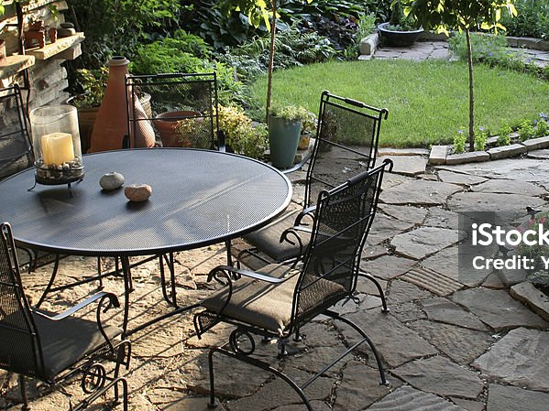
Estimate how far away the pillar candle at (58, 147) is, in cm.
363.9
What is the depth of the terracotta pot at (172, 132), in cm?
586.7
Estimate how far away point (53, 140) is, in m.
3.656
